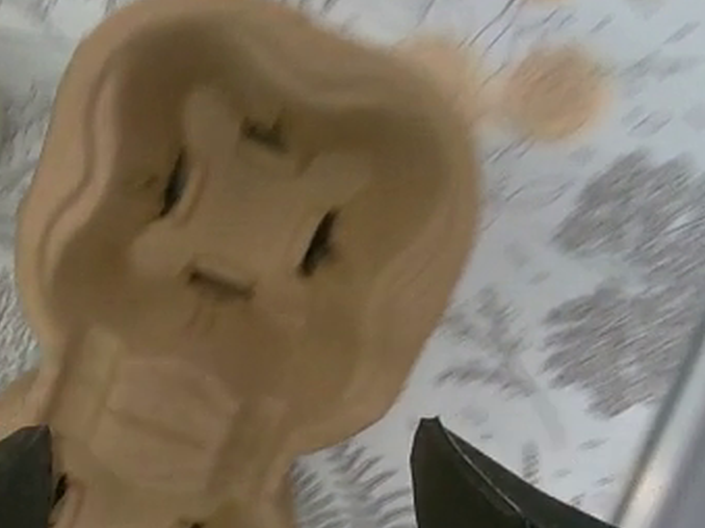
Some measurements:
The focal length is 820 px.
**Question:** Tell me whether the point at [433, 173] is closer to the camera than the point at [562, 84]. Return JSON.
**Answer:** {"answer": true}

**Question:** Tell me whether the point at [202, 142] is closer to the camera than the point at [508, 163]. Return JSON.
**Answer:** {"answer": true}

**Question:** Tell me whether the point at [487, 518] is closer to the camera than the point at [209, 433]. Return JSON.
**Answer:** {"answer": true}

